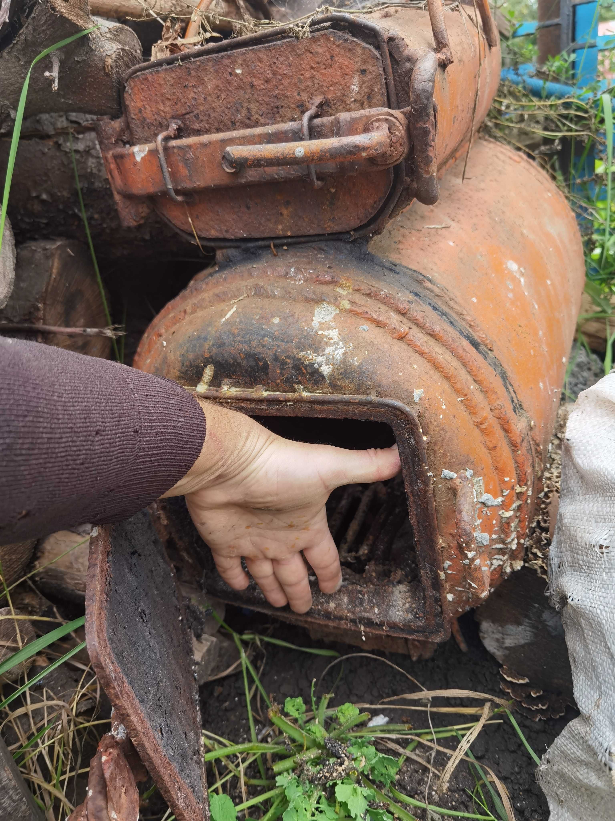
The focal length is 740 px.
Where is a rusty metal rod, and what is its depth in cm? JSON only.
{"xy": [308, 151], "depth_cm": 52.3}
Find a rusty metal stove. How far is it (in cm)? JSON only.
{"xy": [344, 322], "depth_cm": 57.6}
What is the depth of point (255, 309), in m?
0.600
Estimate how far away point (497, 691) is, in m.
0.733
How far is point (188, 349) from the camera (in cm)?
62.2
